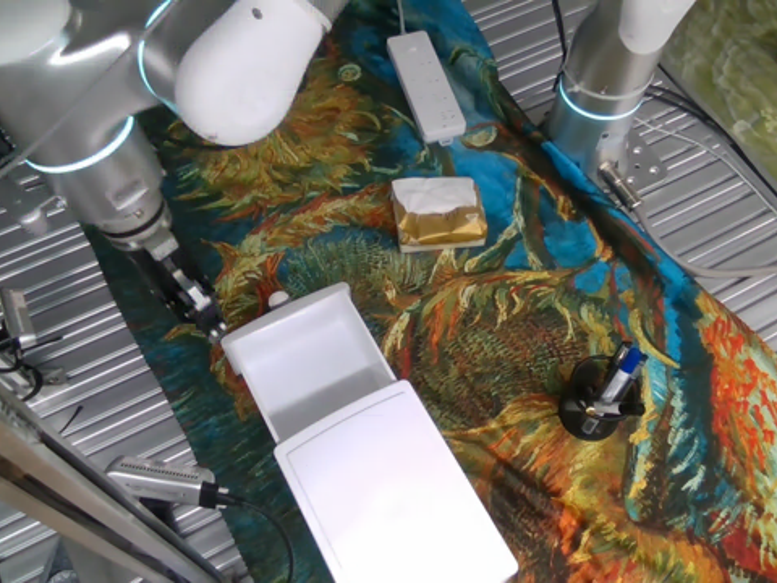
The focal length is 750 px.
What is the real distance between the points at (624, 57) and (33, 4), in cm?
70.9
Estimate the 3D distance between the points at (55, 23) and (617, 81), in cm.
71.8
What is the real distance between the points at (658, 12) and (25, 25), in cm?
69.5
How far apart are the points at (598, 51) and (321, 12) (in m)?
0.535
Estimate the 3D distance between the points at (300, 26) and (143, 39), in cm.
12.4
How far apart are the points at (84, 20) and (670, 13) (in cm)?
68.0
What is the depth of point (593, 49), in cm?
99.1
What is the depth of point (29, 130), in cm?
60.1
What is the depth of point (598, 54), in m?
0.989
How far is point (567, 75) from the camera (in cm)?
106.8
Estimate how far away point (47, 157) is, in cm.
62.6
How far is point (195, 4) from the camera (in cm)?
56.0
